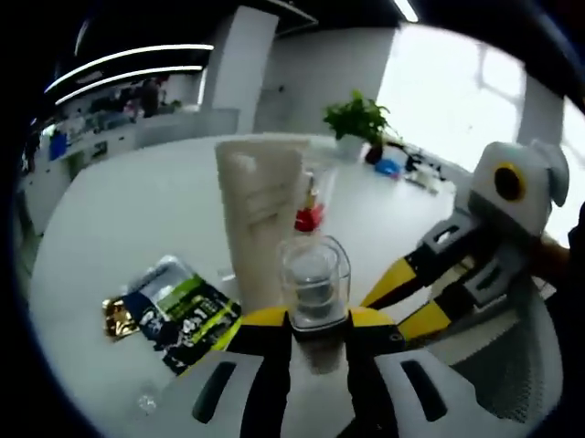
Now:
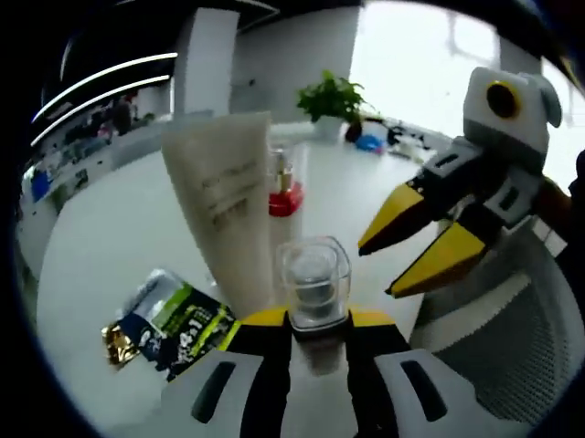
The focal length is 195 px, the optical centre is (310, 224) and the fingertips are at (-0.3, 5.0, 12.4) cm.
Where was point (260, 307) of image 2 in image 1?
[264, 307]
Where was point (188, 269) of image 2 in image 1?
[202, 262]
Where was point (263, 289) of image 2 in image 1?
[275, 290]
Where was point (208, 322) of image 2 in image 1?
[213, 314]
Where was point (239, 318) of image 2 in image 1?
[242, 316]
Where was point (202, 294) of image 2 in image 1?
[211, 287]
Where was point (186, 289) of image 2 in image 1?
[196, 280]
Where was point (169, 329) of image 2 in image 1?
[173, 314]
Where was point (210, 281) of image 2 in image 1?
[222, 276]
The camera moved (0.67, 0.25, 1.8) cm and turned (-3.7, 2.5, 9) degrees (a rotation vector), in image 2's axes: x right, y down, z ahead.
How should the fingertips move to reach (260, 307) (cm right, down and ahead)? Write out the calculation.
Match in image 1: (264, 307)
Lens distortion: too large to triangulate
Depth by eye ≈ 13.5 cm
Right of the camera ≈ -3.9 cm
Down from the camera ≈ 6.4 cm
From the fingertips = (right, down, depth) - fingertips = (-3.9, 6.4, 13.5) - (-0.3, 5.0, 12.4) = (-3.6, 1.4, 1.1) cm
Is that point where the fingertips would close? maybe
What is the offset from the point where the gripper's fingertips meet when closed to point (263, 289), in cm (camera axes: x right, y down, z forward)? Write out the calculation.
Match in image 1: (275, 290)
Lens distortion: too large to triangulate
Depth by eye ≈ 13.1 cm
Right of the camera ≈ -3.4 cm
Down from the camera ≈ 4.7 cm
From the fingertips = (right, down, depth) - fingertips = (-3.4, 4.7, 13.1) - (-0.3, 5.0, 12.4) = (-3.1, -0.3, 0.7) cm
Is that point where the fingertips would close? maybe
